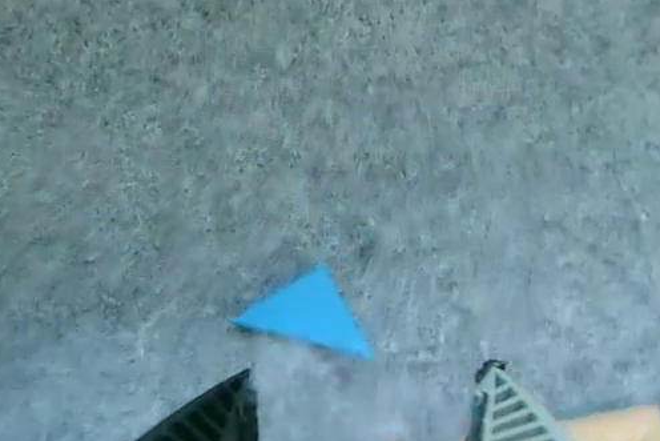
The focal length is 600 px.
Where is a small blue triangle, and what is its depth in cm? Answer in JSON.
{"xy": [308, 311], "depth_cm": 18.9}
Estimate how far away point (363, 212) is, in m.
0.201
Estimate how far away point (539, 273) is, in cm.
19.9
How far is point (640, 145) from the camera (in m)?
0.202
